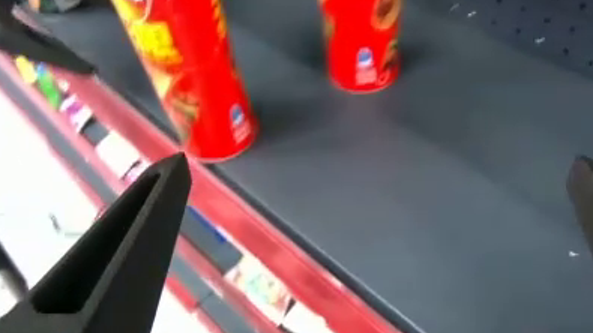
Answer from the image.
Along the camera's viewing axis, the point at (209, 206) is 42 centimeters out.
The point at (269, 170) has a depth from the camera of 40 centimeters.
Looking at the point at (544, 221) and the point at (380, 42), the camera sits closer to the point at (544, 221).
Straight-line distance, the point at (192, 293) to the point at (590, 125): 106 centimeters.
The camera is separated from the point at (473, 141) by 39 centimeters.
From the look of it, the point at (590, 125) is 39 centimeters from the camera.
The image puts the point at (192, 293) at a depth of 125 centimeters.
